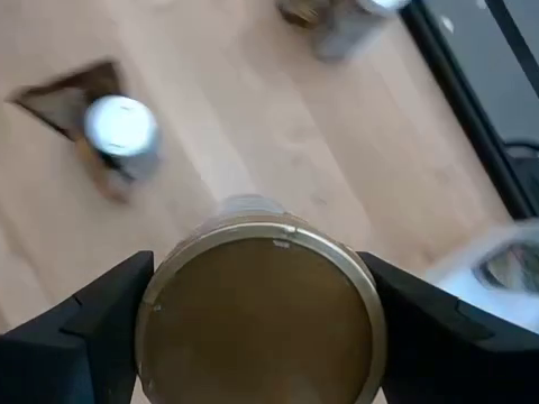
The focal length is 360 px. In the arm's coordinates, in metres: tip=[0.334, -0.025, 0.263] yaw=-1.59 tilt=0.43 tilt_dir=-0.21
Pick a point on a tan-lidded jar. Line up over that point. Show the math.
Tan-lidded jar: pixel (259, 303)
Where the gripper would land: (256, 266)
Offset right in the image ≈ -0.005 m
Offset up in the image ≈ -0.004 m
Image right, in the arm's axes = (cos(yaw), sin(yaw)) = (cos(-1.59), sin(-1.59)) = (-0.019, -1.000)
Image up, in the arm's axes = (-sin(yaw), cos(yaw)) = (1.000, -0.019)
Move = offset right * image right + offset up * image up = -0.005 * (-0.019, -1.000) + (-0.004) * (1.000, -0.019) = (-0.004, 0.005) m
New position = tip + move = (0.334, -0.025) + (-0.004, 0.005) = (0.330, -0.020) m
Length of the move = sqrt((-0.004)^2 + 0.005^2) = 0.006 m
Lined up already (within 0.02 m)? 0.006 < 0.02, so yes
